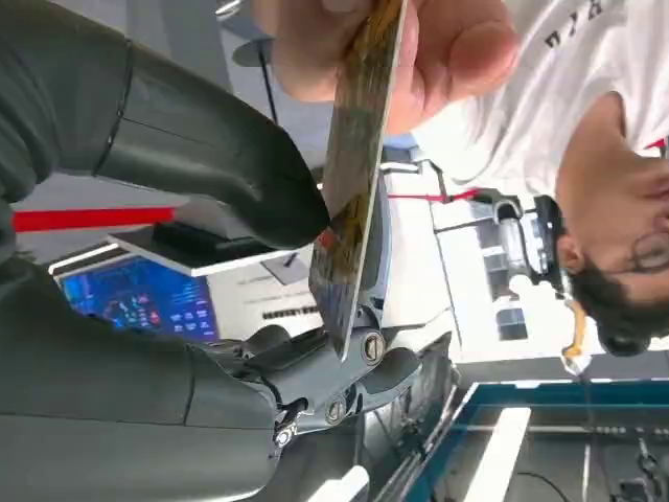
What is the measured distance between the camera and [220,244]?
1.089 m

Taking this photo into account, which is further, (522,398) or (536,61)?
(522,398)

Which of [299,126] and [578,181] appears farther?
[299,126]

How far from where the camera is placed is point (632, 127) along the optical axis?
2.205 ft

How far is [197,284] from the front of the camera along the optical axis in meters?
6.887

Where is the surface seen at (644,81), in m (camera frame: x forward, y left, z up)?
(0.658, -0.448, 0.246)

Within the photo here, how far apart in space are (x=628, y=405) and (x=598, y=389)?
0.733ft

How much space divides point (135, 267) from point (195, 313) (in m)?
1.378

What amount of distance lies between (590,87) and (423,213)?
216.74 inches

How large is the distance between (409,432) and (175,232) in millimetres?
2598

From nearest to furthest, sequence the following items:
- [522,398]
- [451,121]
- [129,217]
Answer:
1. [451,121]
2. [129,217]
3. [522,398]

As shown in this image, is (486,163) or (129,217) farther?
(129,217)

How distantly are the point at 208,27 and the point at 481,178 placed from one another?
93.1cm

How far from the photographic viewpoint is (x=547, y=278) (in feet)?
5.599

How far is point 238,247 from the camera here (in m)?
1.115

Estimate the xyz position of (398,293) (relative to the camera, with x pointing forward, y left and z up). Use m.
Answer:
(5.641, -0.796, -0.526)

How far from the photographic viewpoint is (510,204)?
1.759 m

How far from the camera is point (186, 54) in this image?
116.3 centimetres

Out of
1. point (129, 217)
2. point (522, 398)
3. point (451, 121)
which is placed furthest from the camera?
point (522, 398)

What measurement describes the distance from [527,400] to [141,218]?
11.777 ft

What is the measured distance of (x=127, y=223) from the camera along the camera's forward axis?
1.281 meters

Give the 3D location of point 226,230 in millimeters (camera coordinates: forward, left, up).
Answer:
(1113, 267, 50)

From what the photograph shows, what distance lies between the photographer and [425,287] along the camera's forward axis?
5.760 m
